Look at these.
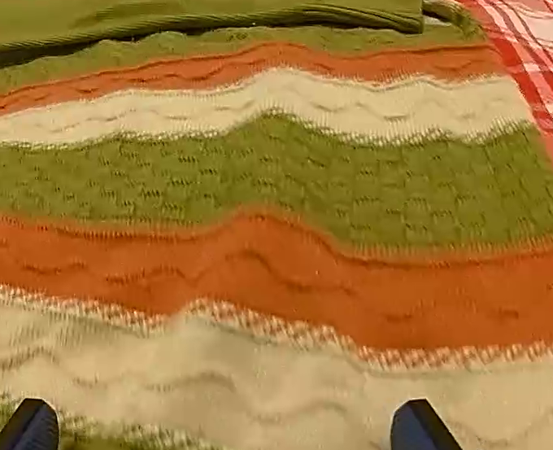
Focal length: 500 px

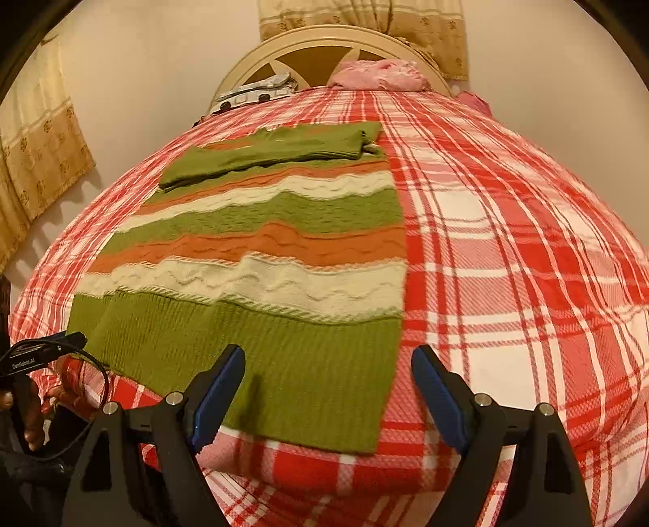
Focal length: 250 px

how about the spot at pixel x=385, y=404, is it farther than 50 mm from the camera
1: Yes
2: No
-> 1: Yes
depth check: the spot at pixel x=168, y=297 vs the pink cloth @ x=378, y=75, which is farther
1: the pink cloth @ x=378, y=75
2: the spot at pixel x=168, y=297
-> 1: the pink cloth @ x=378, y=75
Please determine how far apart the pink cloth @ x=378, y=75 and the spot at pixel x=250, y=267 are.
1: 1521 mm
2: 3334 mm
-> 1: 1521 mm
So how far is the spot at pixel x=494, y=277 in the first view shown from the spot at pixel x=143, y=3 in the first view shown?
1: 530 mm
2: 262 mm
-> 2: 262 mm
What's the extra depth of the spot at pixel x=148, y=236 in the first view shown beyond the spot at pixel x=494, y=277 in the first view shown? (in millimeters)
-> 22 mm
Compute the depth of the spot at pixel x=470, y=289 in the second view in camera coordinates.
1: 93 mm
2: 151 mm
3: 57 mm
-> 2: 151 mm
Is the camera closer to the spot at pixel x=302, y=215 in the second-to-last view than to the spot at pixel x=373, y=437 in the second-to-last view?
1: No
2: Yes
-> 1: No
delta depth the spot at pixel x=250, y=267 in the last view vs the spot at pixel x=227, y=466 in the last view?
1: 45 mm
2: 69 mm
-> 2: 69 mm
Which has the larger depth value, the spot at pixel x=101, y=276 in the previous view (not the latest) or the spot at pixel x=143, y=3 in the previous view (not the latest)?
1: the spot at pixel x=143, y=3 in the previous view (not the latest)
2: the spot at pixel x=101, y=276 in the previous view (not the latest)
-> 1: the spot at pixel x=143, y=3 in the previous view (not the latest)
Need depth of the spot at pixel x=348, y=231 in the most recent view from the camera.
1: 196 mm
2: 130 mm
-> 1: 196 mm
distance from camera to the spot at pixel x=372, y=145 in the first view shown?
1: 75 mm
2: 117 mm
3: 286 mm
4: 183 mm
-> 4: 183 mm
